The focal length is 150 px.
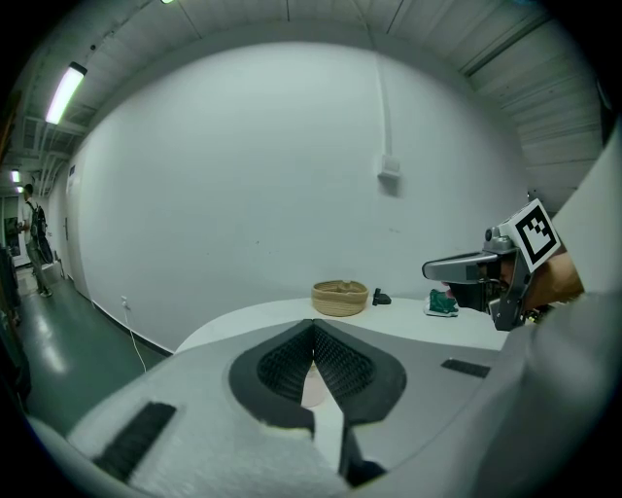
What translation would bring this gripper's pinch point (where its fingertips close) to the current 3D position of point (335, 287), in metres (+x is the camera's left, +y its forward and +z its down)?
(-0.089, 0.463, 0.103)

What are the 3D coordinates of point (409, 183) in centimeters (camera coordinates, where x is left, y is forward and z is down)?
(-44.5, 56.2, -29.6)

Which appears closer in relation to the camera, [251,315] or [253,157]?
[251,315]

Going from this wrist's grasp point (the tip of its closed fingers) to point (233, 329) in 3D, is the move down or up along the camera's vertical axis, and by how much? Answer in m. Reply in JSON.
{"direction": "down", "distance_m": 0.189}

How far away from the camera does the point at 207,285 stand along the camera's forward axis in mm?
618

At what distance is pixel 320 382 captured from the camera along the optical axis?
0.802 ft

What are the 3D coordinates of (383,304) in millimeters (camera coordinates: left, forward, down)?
(-308, 570, 243)

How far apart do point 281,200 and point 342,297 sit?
434 millimetres

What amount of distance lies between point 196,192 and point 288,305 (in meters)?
0.648

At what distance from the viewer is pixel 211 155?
52.1 cm

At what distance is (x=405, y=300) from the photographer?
23.80 inches

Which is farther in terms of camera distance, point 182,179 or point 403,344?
point 182,179

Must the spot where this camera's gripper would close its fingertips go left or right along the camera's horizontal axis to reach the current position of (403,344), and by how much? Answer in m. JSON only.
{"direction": "right", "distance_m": 0.260}

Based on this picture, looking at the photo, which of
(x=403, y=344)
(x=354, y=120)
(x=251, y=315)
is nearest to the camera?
(x=403, y=344)

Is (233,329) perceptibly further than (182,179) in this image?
No

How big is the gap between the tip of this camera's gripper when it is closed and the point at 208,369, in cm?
34.2

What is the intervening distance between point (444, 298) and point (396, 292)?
0.734ft

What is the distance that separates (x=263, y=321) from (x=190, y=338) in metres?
0.227

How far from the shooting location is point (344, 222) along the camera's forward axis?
58.5cm

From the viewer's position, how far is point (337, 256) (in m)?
0.606

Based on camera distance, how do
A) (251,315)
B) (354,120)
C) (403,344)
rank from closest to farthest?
(403,344) → (251,315) → (354,120)

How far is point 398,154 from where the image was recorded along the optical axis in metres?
0.539

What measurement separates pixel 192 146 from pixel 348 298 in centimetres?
96.8

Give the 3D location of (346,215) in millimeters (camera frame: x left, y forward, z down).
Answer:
(-142, 581, -135)

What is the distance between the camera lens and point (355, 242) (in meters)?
0.599

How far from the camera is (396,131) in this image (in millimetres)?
520

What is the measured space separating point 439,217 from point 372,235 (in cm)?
39.2
